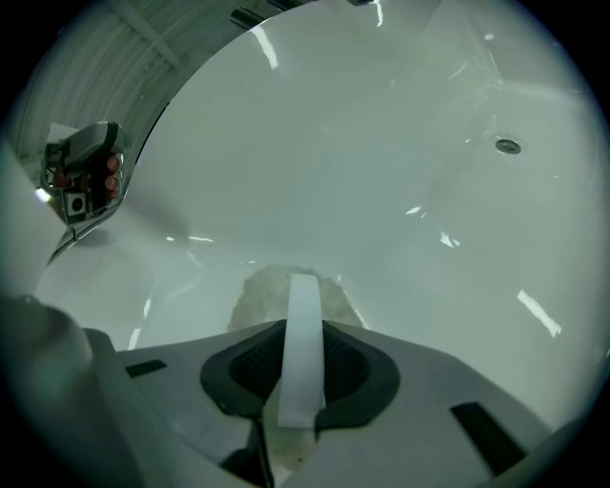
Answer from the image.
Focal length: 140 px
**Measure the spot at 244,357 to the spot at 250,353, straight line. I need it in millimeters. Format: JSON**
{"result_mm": 4}

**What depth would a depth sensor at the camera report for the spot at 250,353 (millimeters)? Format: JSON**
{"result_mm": 57}

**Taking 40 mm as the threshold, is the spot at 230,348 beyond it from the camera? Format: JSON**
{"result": true}

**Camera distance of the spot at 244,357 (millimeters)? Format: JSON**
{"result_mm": 54}

